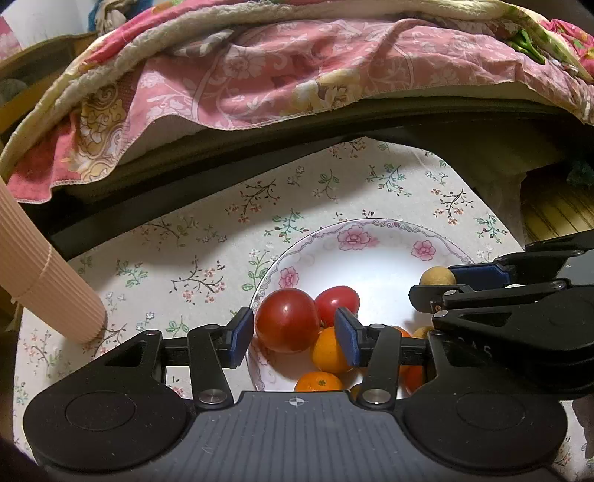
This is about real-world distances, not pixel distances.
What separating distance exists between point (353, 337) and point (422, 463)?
7.3 cm

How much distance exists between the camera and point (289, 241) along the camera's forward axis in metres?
0.267

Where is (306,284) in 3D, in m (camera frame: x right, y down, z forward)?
(0.009, 0.028, 0.220)

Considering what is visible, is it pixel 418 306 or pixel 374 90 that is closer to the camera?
pixel 418 306

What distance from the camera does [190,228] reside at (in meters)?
0.288

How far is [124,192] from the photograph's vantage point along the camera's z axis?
0.850ft

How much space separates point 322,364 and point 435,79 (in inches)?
13.23

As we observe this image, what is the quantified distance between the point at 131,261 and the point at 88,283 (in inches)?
2.57

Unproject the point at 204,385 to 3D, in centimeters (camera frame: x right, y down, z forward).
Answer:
(-2.4, 3.6, 6.4)

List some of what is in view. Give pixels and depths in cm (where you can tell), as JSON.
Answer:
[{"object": "white floral plate", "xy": [371, 234], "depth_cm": 22.7}, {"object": "small red tomato", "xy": [340, 302]}, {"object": "large red tomato", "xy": [288, 321], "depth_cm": 16.2}, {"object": "round tan fruit", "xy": [438, 276], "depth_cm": 17.0}, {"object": "ribbed pink cylinder", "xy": [41, 282]}, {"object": "flowered cloth", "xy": [193, 260], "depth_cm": 26.5}]

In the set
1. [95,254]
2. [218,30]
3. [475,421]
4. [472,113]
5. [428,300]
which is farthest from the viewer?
[472,113]

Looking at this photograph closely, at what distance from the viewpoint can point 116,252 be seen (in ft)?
0.907

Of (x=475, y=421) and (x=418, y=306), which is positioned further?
(x=418, y=306)

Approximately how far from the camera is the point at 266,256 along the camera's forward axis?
26.0 cm

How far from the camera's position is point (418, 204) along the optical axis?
278 mm

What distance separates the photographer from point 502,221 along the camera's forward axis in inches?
22.51

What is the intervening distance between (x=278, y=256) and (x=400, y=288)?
0.113m

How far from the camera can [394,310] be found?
0.669 feet
